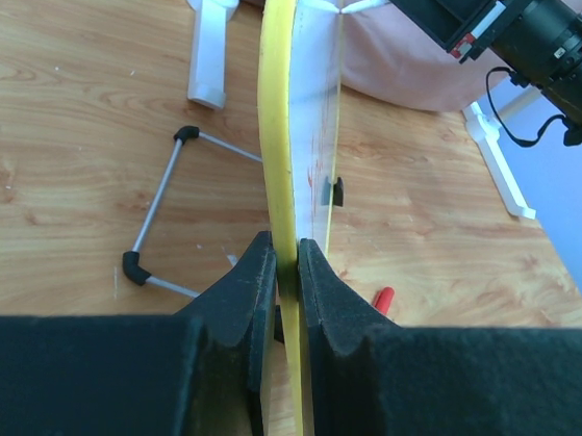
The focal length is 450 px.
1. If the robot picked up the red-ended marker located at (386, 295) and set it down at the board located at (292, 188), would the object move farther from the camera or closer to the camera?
closer
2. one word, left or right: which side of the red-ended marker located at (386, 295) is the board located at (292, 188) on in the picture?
left
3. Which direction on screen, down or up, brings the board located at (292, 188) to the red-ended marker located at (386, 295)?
down
